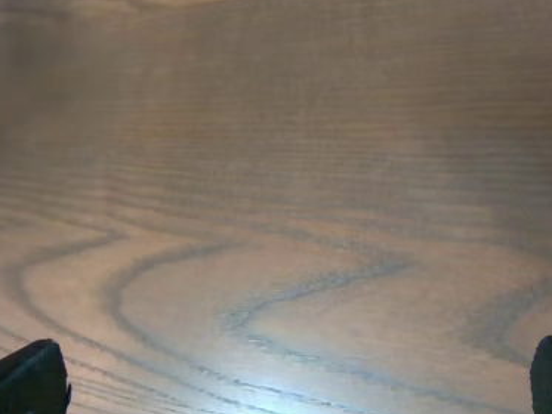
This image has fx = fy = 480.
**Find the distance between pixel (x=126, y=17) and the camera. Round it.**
Approx. 39 cm.

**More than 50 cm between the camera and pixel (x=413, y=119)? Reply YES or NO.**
NO.

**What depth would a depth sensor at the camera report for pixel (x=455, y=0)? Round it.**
Approx. 28 cm.

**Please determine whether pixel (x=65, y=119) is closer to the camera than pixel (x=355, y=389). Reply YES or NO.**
NO.

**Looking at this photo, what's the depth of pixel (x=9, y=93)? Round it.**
Approx. 42 cm.

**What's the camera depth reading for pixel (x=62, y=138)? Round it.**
Approx. 38 cm.

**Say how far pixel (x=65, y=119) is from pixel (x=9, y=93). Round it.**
Approx. 8 cm.

